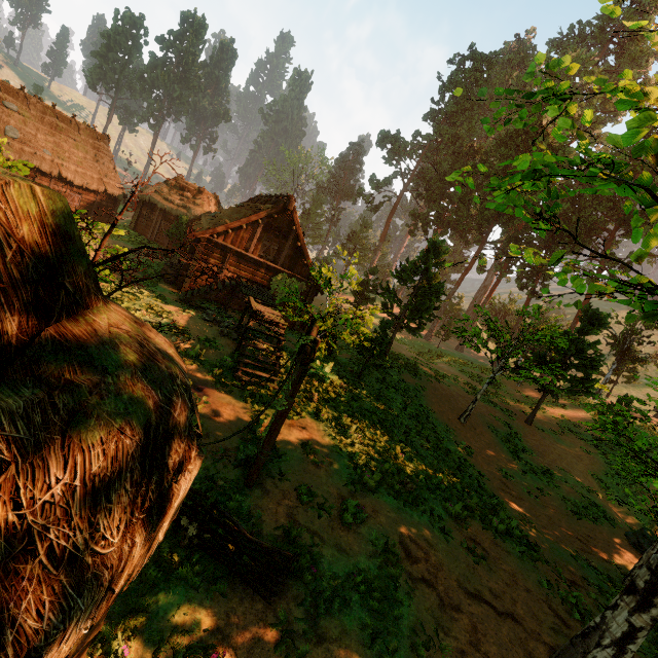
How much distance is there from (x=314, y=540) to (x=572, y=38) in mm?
71519

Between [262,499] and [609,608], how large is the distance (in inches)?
283

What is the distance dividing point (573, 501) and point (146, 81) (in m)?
93.1

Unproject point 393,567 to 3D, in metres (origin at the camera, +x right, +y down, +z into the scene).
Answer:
(1.45, 5.37, 7.42)

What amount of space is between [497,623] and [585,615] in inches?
140

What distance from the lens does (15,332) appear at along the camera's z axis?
5.02 ft

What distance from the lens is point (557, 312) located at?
6341 centimetres

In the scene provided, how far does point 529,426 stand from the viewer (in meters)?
22.4

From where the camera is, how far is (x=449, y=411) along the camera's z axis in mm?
18797

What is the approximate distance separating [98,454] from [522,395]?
109 feet

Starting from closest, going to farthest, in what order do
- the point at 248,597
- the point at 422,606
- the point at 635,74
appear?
the point at 248,597 < the point at 422,606 < the point at 635,74

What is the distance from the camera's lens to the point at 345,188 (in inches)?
2349

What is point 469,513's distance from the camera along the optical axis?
1066 cm

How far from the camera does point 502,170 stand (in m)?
35.2

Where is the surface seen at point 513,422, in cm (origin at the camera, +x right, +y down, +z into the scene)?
(1238, 624, 2208)

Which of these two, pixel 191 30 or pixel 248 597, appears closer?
pixel 248 597

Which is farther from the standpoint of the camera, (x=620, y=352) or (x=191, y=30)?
(x=191, y=30)

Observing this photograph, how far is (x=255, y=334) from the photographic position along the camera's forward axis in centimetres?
1611

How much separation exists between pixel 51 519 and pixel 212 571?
18.8 feet

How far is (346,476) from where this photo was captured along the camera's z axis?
953 cm

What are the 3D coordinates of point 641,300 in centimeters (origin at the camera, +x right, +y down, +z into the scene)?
(618, -56, 651)

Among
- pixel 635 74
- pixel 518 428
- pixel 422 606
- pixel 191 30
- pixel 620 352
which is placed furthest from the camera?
pixel 191 30

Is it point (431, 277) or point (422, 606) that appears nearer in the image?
point (422, 606)
